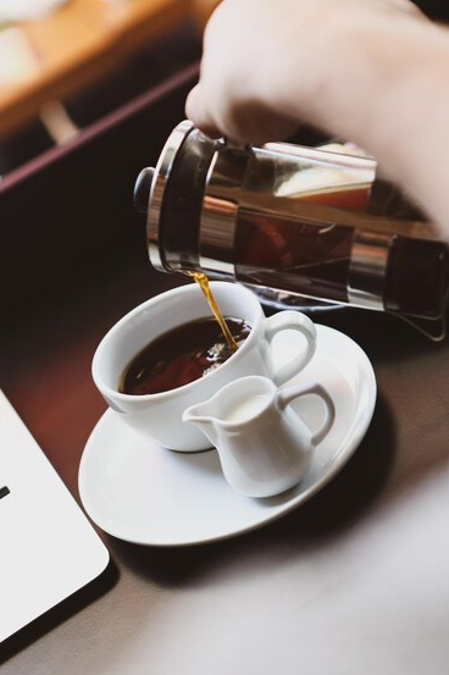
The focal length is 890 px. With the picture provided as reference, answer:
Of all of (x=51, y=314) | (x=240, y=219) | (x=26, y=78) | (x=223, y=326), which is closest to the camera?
(x=240, y=219)

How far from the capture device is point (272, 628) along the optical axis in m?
0.59

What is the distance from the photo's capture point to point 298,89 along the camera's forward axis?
0.47m

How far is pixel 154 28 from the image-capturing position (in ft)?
4.75

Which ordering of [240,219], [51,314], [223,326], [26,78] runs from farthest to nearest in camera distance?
[26,78] → [51,314] → [223,326] → [240,219]

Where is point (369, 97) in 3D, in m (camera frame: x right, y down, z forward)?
(0.07, -0.12, 0.43)

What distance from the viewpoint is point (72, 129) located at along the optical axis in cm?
138

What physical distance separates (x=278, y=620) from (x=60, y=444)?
294mm

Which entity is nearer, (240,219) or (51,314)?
(240,219)

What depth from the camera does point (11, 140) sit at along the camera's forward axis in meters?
1.40

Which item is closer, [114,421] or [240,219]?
[240,219]

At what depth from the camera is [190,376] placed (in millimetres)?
704

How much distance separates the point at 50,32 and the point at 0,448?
3.05ft

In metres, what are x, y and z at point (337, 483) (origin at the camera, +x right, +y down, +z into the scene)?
(0.08, 0.11, 0.65)

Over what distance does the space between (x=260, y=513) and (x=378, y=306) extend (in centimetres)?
18

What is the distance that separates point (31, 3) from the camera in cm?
147

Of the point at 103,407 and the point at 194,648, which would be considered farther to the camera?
the point at 103,407

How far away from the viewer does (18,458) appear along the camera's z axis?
30.8 inches

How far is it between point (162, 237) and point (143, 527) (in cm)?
22

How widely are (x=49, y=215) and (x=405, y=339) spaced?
448 millimetres

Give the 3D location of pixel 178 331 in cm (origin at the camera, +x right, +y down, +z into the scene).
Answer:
(-4, -1, 75)

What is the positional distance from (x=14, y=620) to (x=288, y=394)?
0.87ft

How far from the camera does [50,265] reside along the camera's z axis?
1022mm
